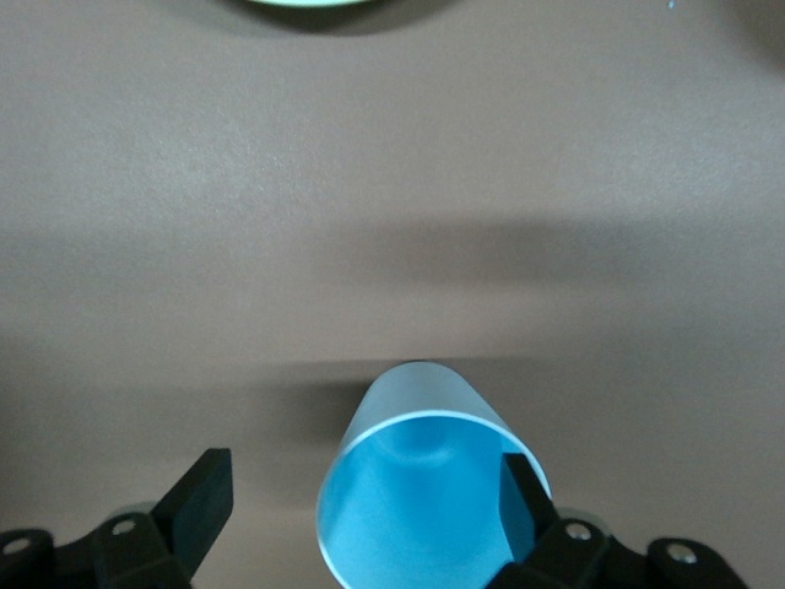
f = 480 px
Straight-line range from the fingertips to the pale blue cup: 5.7 centimeters.
